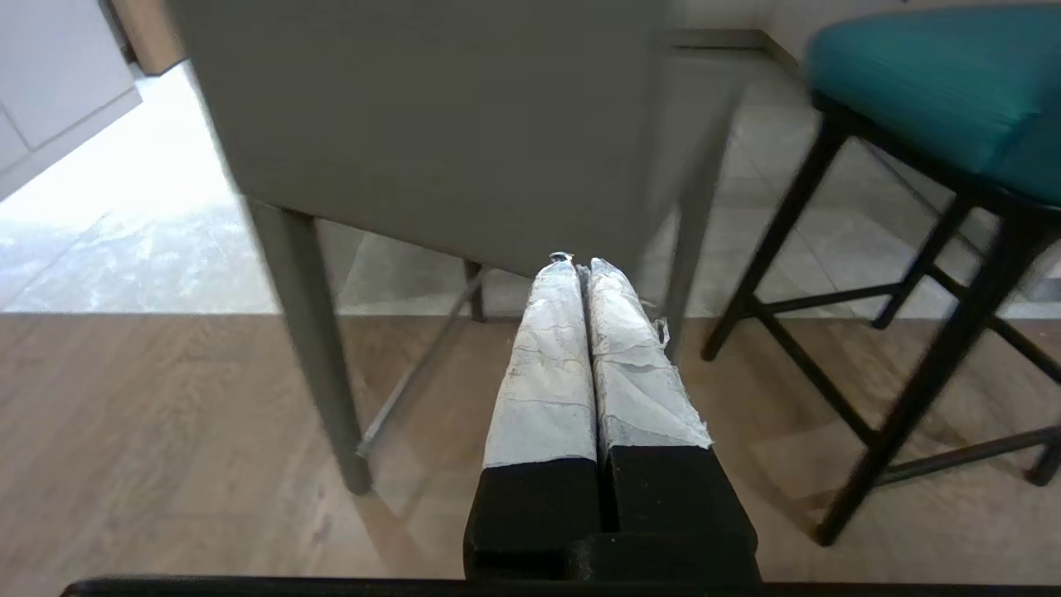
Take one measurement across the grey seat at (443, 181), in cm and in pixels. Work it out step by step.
Physical span ≈ 51.2 cm
Edge pixels: (262, 248), (724, 78)
Apparent span = √((724 − 262)² + (248 − 78)²) = 492 px
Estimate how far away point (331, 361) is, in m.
0.617
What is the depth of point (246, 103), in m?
0.400
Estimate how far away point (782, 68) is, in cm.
219.5
